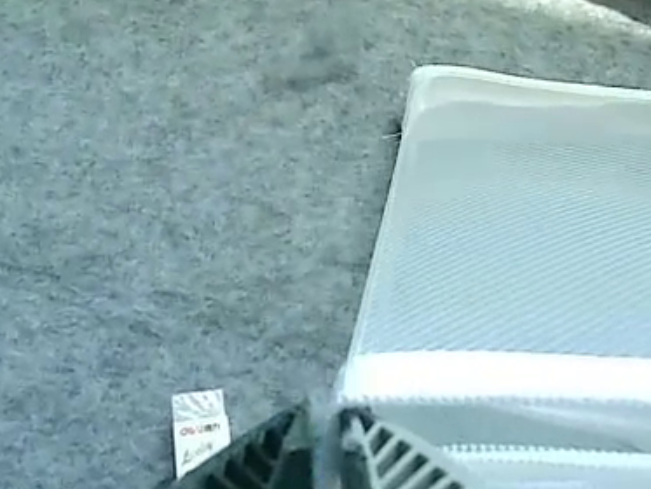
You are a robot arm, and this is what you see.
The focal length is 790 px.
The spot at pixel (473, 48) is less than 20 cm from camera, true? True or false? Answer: false
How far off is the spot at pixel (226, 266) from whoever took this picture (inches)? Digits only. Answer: 10.5
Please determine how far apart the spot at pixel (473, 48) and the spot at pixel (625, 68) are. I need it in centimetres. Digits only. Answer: 6.2
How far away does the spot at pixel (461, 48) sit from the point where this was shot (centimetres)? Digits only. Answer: 32.4
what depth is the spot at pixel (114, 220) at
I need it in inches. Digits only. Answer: 10.8
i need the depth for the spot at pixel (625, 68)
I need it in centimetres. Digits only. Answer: 32.2
